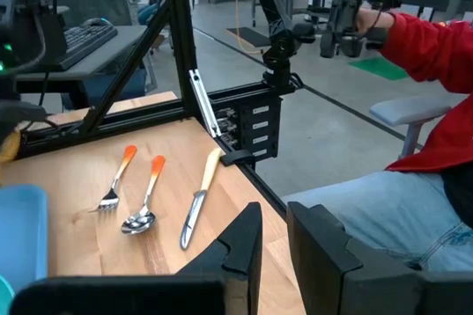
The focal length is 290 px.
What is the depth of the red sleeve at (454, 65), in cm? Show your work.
Physical size: about 15.3 cm
Edge pixels: (450, 23), (458, 92)
Apparent size = sqrt((458 - 450)^2 + (92 - 23)^2) = 69 px
Distance = focal length * physical size / apparent size = 290 * 15.3 / 69 = 64.3 cm
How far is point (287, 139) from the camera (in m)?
2.048
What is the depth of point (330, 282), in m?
0.066
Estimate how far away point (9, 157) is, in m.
0.458
